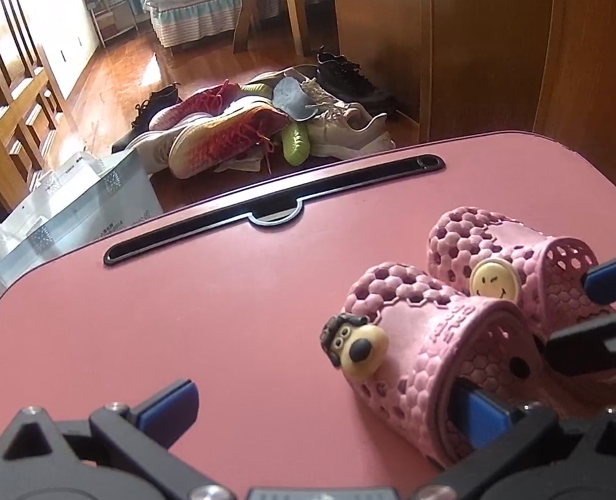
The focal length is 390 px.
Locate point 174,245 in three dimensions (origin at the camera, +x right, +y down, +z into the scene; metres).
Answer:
(-0.102, -0.005, 0.282)

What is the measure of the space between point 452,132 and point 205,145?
500mm

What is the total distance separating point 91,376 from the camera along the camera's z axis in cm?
20.9

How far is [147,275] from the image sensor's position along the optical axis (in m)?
0.265

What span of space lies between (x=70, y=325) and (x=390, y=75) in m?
0.901

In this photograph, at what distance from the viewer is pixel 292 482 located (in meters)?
0.152

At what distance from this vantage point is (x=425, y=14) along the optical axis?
539mm

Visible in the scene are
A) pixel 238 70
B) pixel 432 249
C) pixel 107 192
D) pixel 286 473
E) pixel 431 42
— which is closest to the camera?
pixel 286 473

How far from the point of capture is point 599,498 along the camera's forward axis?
41 millimetres

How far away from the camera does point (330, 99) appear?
89.1 cm

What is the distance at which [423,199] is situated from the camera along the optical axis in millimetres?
277

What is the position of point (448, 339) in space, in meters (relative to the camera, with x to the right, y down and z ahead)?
(0.051, 0.032, 0.129)

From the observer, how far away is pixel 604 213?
243mm

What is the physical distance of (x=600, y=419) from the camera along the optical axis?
0.067m

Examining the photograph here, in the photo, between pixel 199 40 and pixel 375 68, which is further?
pixel 199 40

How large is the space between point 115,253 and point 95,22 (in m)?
3.853

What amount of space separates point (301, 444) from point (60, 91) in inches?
52.11

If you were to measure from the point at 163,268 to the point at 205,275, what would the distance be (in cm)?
3.9

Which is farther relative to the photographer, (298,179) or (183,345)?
(298,179)

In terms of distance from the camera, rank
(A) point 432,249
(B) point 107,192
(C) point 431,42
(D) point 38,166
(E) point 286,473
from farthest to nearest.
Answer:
(D) point 38,166
(C) point 431,42
(B) point 107,192
(A) point 432,249
(E) point 286,473

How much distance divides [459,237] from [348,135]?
570 mm

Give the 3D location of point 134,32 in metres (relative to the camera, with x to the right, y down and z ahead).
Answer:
(-1.703, -2.181, 3.053)

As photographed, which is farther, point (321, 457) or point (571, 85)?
point (571, 85)
